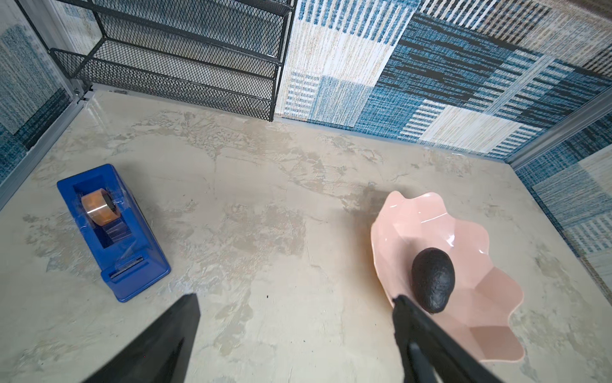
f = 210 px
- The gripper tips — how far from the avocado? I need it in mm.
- roughly 320 millimeters
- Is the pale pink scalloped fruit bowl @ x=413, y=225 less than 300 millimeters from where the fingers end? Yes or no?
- no
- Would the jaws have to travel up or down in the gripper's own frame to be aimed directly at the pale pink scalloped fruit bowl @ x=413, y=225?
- down
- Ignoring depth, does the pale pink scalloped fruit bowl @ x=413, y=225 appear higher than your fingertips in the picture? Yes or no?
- yes
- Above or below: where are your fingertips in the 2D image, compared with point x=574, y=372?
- above
